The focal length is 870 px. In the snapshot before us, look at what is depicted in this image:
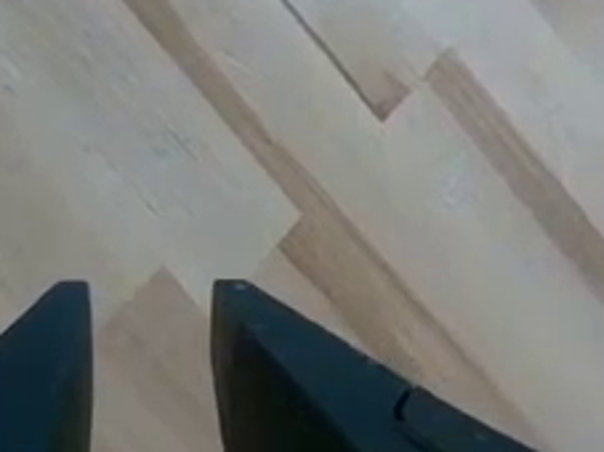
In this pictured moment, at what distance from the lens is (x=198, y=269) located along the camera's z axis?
23.2 cm

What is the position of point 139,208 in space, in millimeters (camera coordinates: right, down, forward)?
(-42, -4, 225)

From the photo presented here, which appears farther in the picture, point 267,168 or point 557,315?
point 557,315

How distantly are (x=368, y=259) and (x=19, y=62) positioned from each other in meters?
0.12

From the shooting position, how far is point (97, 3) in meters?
0.23

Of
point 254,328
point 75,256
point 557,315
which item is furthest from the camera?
point 557,315

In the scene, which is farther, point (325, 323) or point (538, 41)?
point (538, 41)

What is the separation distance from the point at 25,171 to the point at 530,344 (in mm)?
170

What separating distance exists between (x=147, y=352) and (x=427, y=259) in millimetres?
98

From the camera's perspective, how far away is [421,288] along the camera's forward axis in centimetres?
27.5

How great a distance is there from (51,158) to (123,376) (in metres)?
0.06

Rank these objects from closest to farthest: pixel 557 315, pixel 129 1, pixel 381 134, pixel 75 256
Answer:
pixel 75 256
pixel 129 1
pixel 381 134
pixel 557 315

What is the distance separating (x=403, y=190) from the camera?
27.8cm

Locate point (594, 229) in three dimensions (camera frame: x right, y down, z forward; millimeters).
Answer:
(95, 1, 323)

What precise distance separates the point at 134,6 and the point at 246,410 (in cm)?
16.6

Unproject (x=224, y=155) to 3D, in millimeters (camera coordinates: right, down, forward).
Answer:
(-22, -20, 243)

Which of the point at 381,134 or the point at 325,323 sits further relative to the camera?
the point at 381,134

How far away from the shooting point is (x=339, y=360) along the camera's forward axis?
0.286 feet

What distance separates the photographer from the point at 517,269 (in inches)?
11.75

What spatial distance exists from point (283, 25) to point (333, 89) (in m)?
0.03

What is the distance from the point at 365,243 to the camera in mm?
266

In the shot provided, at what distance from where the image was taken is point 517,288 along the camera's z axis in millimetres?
297

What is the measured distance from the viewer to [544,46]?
32.8 centimetres
